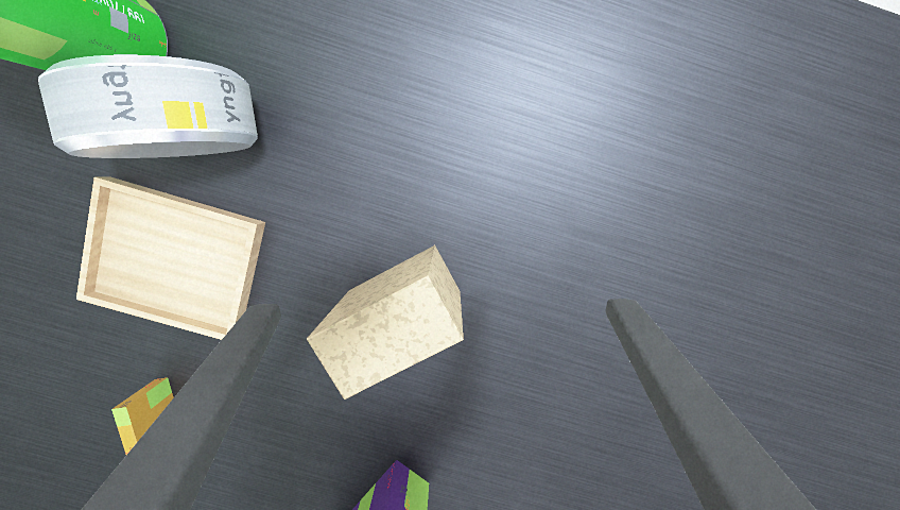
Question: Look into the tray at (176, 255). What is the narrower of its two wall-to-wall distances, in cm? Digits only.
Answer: 6.9

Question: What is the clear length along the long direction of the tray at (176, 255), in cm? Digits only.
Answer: 8.8

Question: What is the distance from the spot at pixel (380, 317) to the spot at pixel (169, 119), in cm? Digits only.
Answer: 12.2

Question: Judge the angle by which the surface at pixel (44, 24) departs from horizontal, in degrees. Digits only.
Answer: 90

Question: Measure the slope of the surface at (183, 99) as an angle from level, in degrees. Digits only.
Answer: 45

